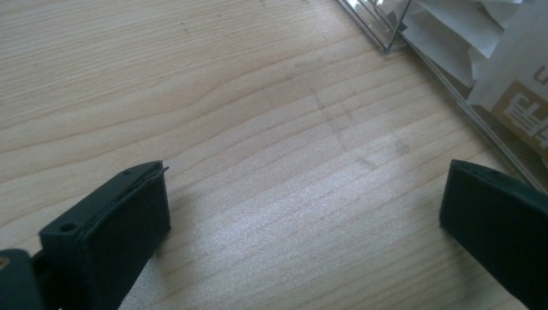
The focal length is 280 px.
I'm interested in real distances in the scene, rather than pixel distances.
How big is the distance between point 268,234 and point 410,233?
0.054 m

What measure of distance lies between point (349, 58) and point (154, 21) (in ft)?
0.348

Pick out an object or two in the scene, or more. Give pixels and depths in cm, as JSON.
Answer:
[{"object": "box wall", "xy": [446, 69], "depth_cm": 13.0}]

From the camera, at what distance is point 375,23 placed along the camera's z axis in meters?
0.148

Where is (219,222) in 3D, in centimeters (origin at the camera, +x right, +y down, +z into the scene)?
(-2.1, 2.6, 10.7)

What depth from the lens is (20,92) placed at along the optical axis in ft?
0.416

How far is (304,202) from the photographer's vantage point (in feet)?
0.362

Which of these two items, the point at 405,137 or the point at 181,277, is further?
the point at 405,137

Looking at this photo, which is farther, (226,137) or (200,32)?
(200,32)

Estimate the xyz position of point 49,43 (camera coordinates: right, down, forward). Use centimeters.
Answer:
(-11.3, -5.7, 14.0)

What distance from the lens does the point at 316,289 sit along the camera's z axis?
0.320 ft

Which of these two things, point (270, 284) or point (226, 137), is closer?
point (270, 284)

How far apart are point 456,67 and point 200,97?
118mm

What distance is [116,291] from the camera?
62mm

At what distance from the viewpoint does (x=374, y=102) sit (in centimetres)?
13.0

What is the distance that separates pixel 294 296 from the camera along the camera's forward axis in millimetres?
97

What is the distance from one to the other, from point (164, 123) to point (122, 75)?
0.035 metres

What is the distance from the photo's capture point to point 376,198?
0.111 m
